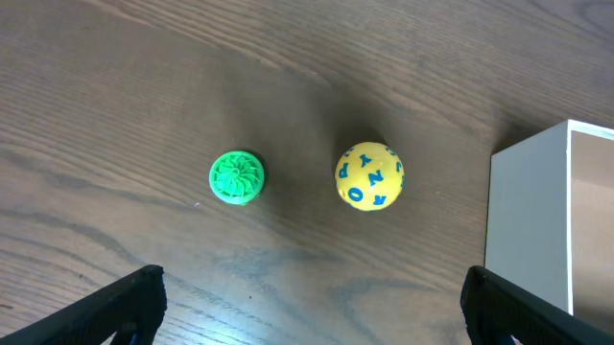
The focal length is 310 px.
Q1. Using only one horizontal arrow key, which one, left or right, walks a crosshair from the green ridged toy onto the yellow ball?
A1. right

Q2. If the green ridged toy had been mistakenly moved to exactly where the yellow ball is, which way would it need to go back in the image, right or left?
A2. left

